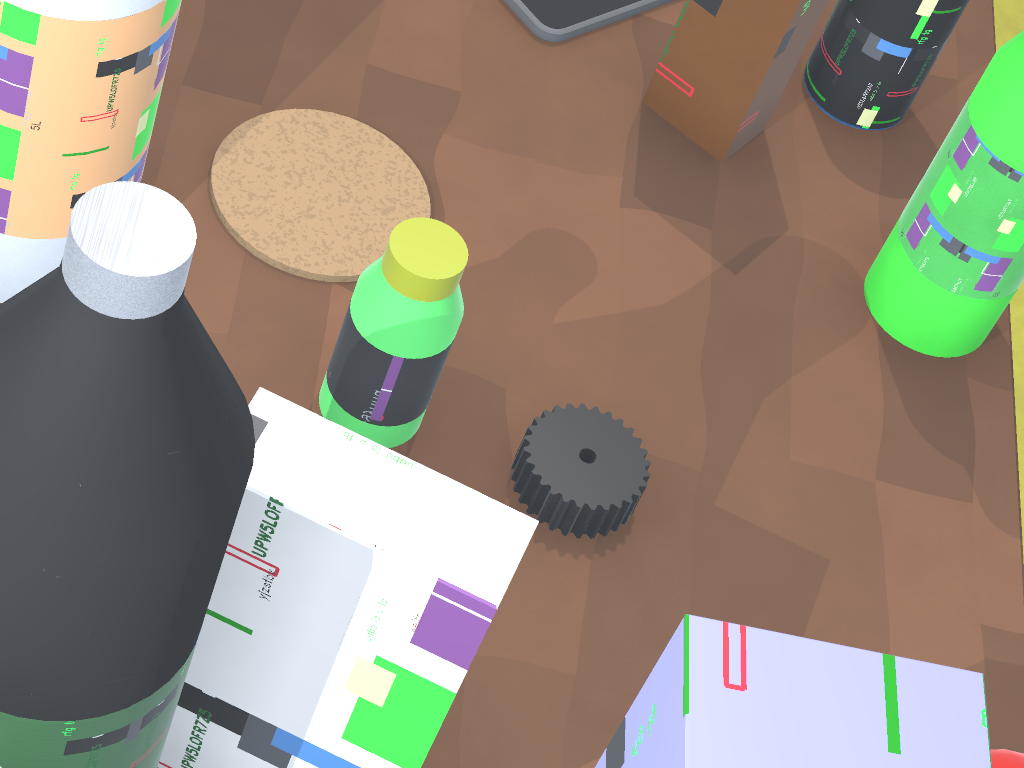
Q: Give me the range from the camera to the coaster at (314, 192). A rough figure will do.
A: 103 cm
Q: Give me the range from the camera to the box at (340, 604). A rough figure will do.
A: 74 cm
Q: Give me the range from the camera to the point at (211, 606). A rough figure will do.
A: 76 cm
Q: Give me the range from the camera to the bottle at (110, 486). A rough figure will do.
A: 60 cm
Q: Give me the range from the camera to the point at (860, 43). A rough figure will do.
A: 111 cm
